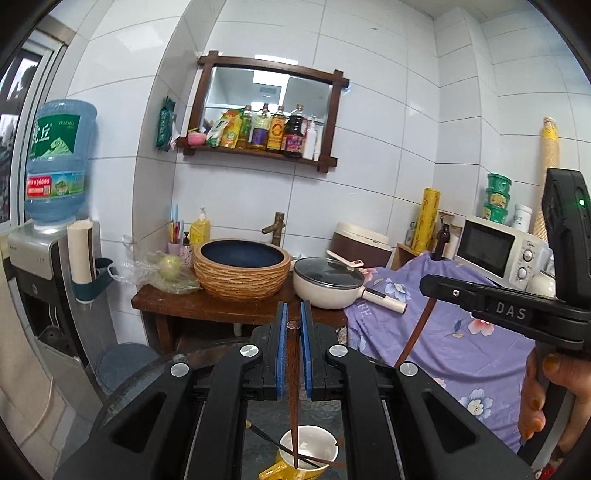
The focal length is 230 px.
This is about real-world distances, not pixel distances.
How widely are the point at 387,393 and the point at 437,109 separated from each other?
5.588ft

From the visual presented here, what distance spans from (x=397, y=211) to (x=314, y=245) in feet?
1.794

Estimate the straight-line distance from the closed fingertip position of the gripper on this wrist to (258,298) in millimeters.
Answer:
698

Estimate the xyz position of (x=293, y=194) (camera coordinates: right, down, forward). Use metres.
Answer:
(-0.008, -0.270, 1.115)

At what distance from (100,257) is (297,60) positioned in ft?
4.250

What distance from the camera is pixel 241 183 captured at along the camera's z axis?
1.052 metres

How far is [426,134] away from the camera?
1132 millimetres

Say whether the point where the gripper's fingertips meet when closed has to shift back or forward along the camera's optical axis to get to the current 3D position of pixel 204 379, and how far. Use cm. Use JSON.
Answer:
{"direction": "back", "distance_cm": 6.5}

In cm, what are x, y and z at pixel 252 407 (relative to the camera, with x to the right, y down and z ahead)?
(-8.9, 33.2, 38.4)

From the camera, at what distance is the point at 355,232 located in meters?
1.003

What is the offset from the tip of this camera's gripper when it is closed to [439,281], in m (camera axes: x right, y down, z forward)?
(0.115, -0.008, 0.022)

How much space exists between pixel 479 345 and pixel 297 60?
1.551 m

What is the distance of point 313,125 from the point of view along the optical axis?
0.952 m

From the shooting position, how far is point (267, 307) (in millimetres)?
792

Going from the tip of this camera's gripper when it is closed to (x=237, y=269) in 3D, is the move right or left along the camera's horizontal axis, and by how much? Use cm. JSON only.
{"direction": "left", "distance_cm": 18.8}

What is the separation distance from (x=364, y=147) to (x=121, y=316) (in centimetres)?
143.3

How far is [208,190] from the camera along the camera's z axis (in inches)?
40.54

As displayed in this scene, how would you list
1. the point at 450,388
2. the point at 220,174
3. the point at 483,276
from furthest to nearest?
the point at 220,174 > the point at 483,276 > the point at 450,388

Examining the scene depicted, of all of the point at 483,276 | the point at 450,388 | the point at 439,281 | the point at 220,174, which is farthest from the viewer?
the point at 220,174

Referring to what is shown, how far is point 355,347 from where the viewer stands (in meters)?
0.787

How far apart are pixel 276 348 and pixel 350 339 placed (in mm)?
813

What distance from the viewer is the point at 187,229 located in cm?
105.6

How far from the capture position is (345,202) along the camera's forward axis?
1175mm

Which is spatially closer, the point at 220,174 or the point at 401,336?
the point at 401,336

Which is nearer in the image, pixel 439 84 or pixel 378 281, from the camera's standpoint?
pixel 378 281

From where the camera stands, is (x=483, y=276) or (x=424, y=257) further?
(x=424, y=257)

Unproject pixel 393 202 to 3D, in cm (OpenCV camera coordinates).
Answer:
(57.3, -26.9, 122.6)
